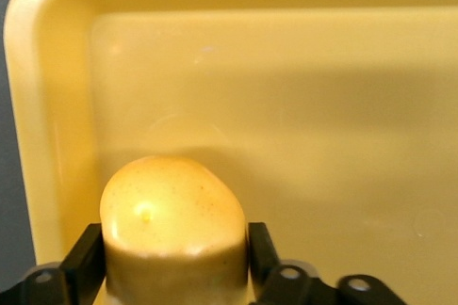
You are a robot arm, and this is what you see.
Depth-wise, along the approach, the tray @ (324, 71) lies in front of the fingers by 1.2 centimetres.
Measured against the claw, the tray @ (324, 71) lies right.
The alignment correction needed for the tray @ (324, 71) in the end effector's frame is 6.8 centimetres to the right and 8.3 centimetres up.
